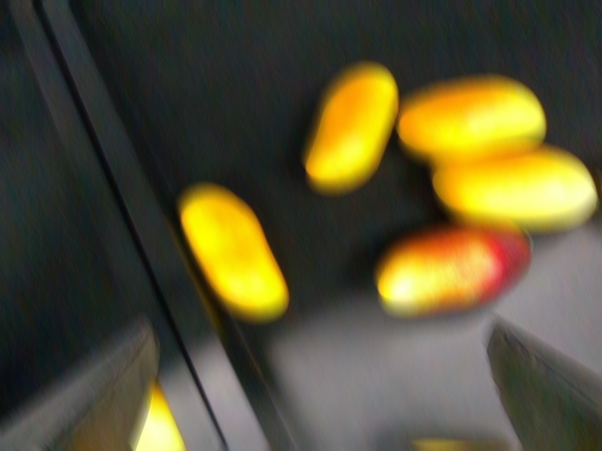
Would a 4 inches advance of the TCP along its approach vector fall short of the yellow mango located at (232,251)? yes
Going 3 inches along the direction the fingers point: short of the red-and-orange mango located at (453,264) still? yes
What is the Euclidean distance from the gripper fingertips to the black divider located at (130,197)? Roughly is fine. 11 inches
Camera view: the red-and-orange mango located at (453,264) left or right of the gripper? right
